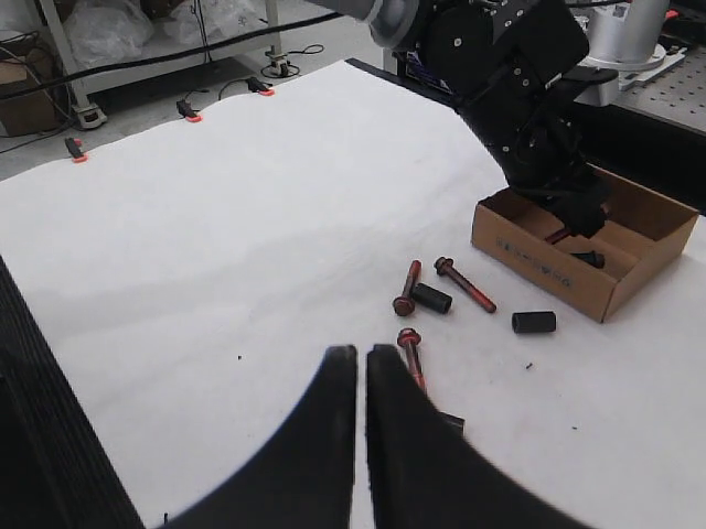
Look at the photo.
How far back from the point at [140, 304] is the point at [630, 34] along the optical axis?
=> 180 mm
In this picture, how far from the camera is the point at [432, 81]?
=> 911 mm
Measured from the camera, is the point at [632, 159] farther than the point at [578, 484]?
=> yes
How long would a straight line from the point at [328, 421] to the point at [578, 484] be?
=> 363 mm
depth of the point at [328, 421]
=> 85 mm
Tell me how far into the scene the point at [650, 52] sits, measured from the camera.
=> 723 mm
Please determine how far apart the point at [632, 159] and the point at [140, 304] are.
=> 607 mm
